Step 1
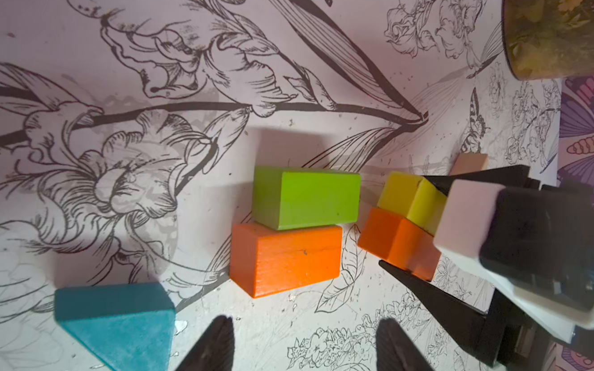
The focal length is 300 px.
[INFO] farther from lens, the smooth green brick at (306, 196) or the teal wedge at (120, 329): the smooth green brick
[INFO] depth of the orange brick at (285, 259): 16 cm
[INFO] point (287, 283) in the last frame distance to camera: 17 cm
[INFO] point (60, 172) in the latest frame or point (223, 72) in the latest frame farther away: point (223, 72) in the latest frame
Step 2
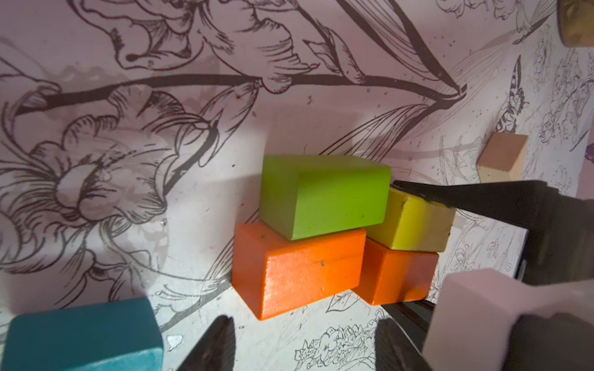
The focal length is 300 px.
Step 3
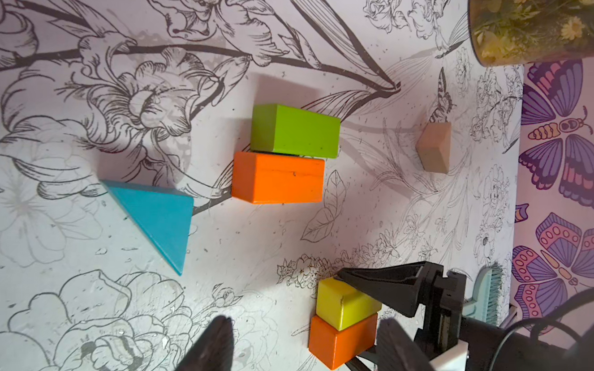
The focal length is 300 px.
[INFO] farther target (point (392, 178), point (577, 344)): point (392, 178)
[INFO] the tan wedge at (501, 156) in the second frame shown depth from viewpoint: 27 cm
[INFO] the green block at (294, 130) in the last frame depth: 20 cm
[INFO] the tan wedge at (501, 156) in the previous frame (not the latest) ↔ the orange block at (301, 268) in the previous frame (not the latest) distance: 23 cm
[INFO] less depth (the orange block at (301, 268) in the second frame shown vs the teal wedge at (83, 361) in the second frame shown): the teal wedge
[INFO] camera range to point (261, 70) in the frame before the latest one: 13 cm
